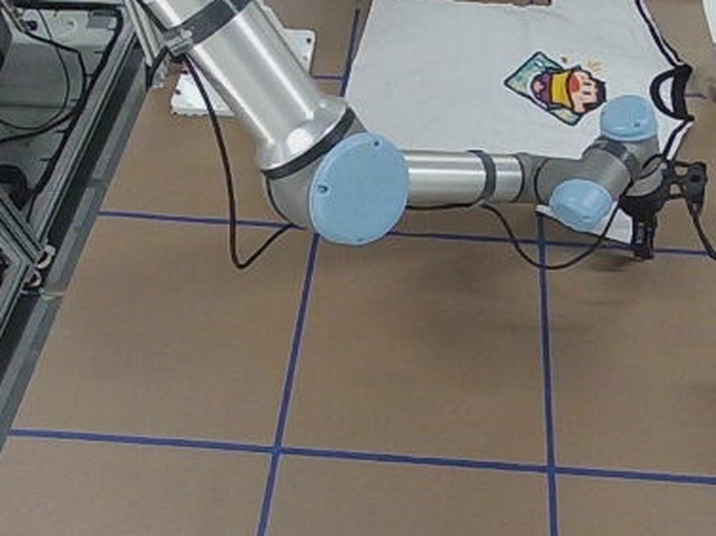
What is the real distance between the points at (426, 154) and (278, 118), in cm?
31.0
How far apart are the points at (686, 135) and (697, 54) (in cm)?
26.1
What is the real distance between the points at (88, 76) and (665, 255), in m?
2.103
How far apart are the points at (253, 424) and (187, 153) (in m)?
0.585
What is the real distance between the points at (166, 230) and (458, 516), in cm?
70.0
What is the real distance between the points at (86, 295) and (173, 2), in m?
0.702
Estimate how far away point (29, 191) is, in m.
2.212
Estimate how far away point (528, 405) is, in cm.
106.2
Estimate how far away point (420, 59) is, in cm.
150.6
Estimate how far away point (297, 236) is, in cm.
124.2
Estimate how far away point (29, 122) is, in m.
2.426
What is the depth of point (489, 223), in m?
1.258
